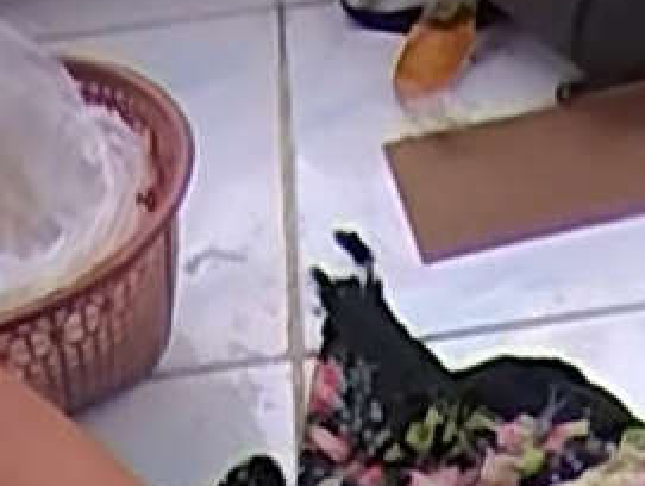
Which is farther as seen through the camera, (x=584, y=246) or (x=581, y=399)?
(x=584, y=246)

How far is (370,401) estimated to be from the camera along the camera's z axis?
0.71 m

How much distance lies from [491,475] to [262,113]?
341mm

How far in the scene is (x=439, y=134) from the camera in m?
0.87

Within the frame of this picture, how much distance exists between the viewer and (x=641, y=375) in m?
0.72

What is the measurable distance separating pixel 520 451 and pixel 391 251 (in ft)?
0.54

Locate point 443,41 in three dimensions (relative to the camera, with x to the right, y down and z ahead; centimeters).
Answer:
(7.0, -11.6, 93.7)

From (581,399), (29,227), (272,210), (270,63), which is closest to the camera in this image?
(581,399)

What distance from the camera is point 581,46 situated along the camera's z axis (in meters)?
0.90

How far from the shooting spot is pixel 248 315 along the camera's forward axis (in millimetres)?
792

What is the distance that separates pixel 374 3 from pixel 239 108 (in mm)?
123

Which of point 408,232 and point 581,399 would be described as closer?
point 581,399

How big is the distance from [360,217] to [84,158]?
0.15m

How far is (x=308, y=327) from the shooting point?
2.548 feet

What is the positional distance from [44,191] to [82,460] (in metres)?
0.42

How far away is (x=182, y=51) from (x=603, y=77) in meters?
0.26

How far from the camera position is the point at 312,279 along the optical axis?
0.80 meters

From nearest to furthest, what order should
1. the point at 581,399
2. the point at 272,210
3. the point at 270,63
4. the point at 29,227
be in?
the point at 581,399 → the point at 29,227 → the point at 272,210 → the point at 270,63

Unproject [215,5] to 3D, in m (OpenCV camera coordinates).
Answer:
(-0.068, -0.151, 1.044)

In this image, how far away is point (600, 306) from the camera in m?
0.75

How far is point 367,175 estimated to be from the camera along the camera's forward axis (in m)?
0.86

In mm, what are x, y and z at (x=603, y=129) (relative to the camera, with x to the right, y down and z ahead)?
(148, -60, 852)
